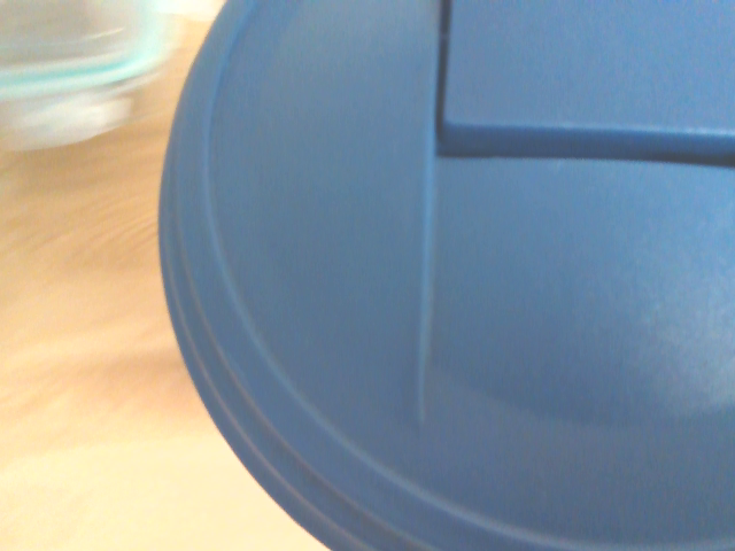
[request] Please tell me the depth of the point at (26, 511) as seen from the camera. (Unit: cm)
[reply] 36.1 centimetres
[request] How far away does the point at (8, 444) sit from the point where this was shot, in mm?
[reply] 369 millimetres
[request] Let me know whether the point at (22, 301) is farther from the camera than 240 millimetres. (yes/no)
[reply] yes
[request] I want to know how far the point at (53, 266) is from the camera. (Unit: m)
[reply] 0.403 metres
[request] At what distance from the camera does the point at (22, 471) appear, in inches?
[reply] 14.4 inches
